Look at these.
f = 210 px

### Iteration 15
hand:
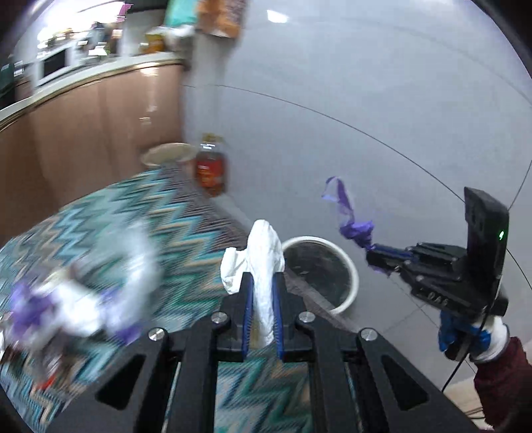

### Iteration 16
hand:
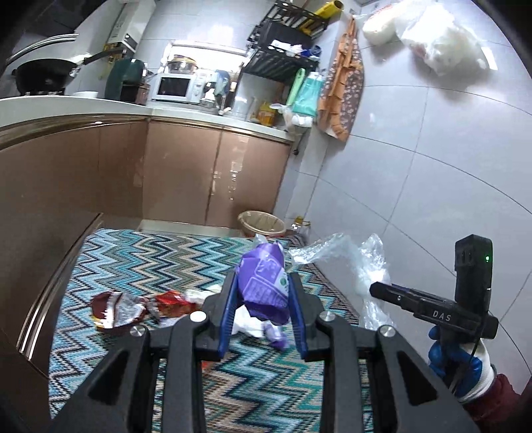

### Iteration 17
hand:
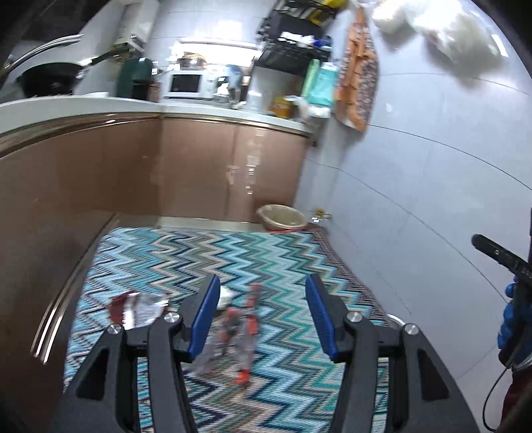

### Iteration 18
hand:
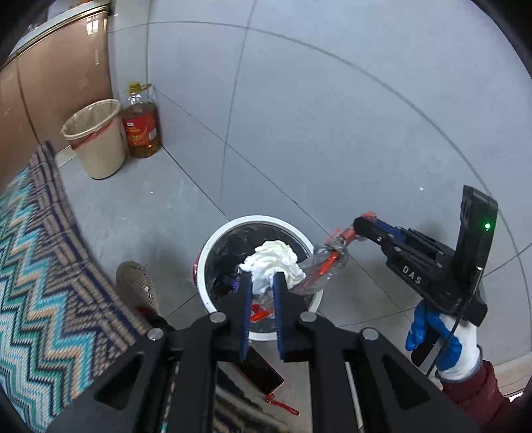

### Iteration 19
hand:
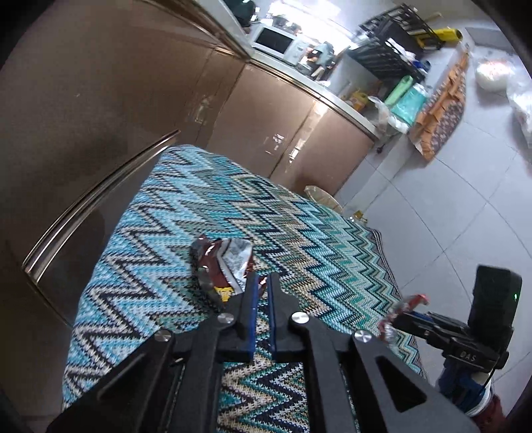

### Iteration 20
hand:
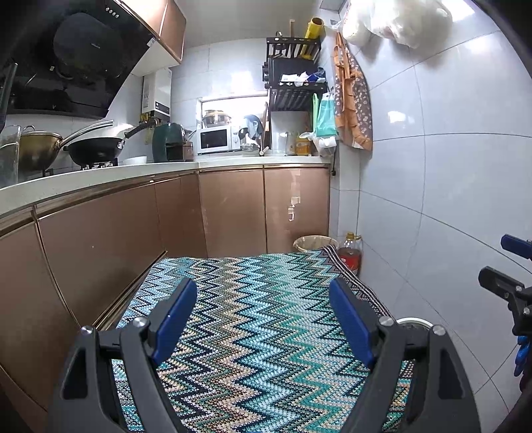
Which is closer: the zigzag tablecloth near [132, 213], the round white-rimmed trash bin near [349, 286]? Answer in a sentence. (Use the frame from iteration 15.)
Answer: The zigzag tablecloth is nearer.
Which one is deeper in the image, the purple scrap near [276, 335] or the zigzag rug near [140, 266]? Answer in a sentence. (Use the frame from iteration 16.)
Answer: It would be the zigzag rug.
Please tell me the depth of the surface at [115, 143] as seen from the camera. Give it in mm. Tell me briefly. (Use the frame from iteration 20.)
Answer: Estimated at 689 mm.
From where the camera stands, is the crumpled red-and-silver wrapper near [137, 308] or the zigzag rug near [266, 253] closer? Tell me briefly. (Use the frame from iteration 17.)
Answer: Looks like the crumpled red-and-silver wrapper.
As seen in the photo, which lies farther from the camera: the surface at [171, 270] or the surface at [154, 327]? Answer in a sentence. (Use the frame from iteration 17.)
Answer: The surface at [171, 270] is deeper.
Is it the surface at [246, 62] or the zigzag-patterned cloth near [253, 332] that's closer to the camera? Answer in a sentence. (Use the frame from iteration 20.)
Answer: Pretty sure it's the zigzag-patterned cloth near [253, 332].
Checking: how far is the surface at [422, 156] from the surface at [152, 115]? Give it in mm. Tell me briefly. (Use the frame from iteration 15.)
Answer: 1195 mm
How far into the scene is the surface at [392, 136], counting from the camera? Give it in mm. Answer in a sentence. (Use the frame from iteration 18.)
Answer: It's roughly 215 mm from the lens.
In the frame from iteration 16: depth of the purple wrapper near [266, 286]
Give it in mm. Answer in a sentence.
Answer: I'd say 115 mm.
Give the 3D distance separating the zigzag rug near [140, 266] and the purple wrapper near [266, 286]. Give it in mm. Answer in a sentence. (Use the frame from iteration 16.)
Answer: It comes to 354 mm.
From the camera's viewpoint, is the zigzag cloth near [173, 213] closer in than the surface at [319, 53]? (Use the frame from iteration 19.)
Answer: Yes
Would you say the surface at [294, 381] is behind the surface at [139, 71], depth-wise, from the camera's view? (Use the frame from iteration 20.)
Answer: No
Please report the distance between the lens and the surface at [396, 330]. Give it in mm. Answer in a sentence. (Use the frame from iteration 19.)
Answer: Its depth is about 156 mm.
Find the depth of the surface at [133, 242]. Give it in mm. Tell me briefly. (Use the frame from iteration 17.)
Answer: About 395 mm.
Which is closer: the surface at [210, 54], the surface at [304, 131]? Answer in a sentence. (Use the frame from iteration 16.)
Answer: The closer one is the surface at [304, 131].
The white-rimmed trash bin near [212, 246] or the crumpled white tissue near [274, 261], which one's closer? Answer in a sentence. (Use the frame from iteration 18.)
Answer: The crumpled white tissue is closer.
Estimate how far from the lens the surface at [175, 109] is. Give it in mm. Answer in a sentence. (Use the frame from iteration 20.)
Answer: The surface at [175, 109] sits about 1675 mm away.
